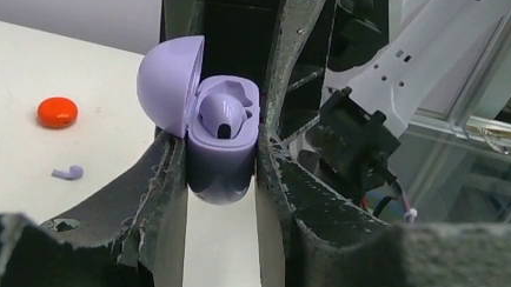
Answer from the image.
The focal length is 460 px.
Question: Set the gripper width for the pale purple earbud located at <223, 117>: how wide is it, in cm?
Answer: 1.4 cm

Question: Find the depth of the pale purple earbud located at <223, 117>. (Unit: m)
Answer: 0.130 m

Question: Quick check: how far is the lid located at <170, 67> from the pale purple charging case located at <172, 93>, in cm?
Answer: 0.8 cm

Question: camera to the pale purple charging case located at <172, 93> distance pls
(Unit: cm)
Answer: 12.8 cm

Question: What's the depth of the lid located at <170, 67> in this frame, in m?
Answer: 0.130 m

